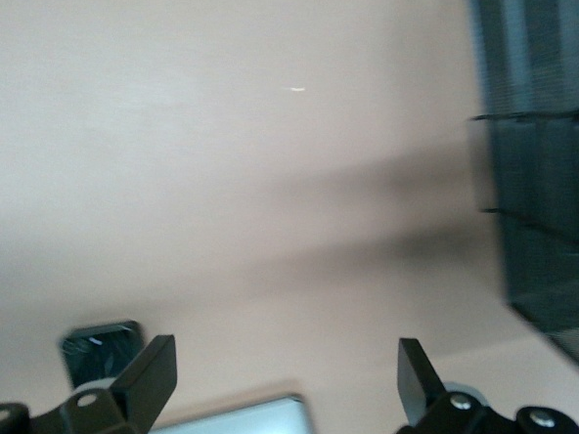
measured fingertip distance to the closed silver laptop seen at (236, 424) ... 11.4 in
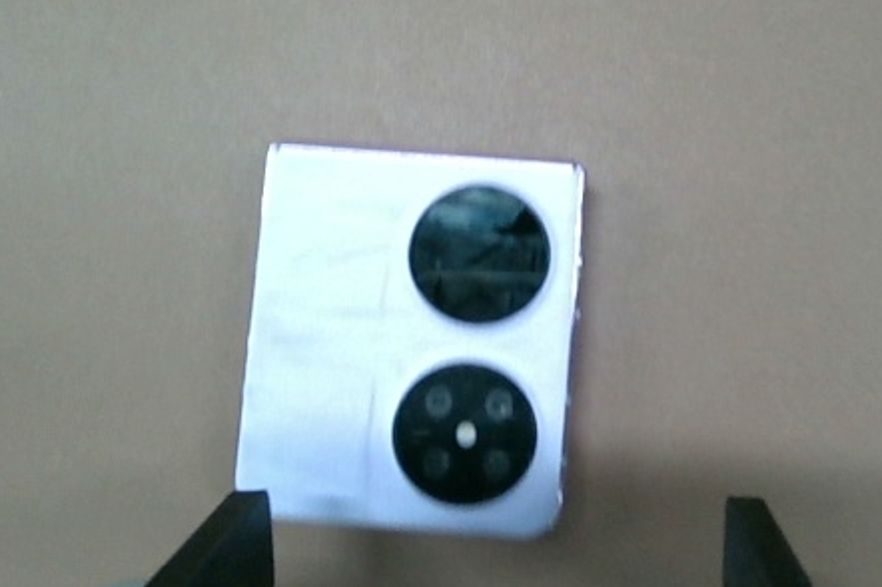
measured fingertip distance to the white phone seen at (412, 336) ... 1.8 in
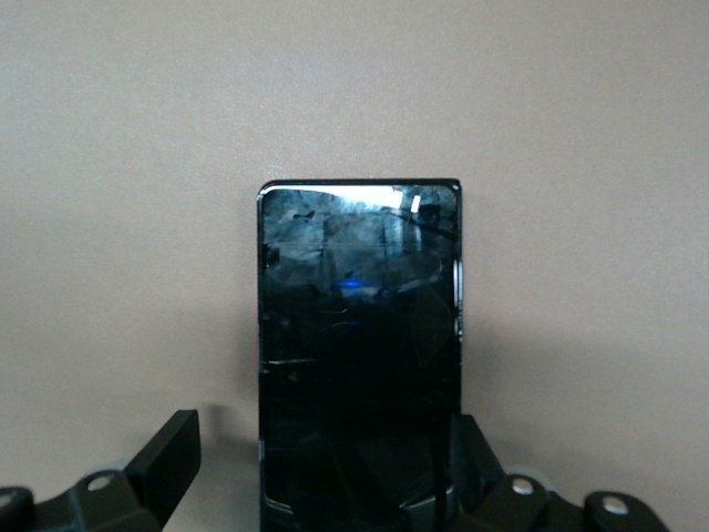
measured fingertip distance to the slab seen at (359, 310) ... 1.9 in
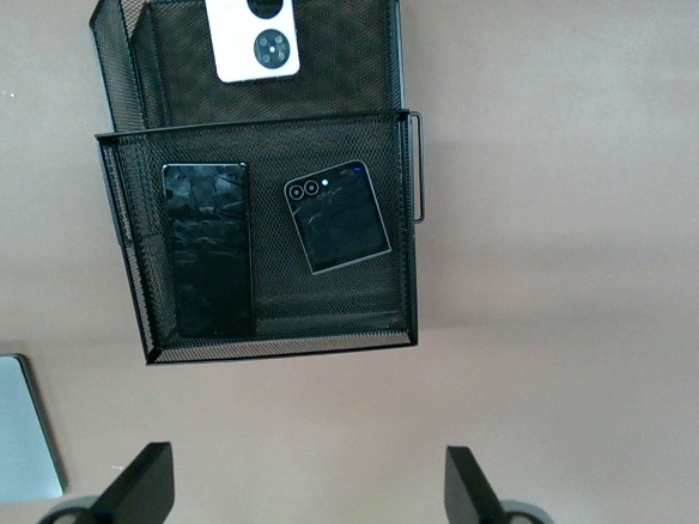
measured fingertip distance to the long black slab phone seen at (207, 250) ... 11.1 in
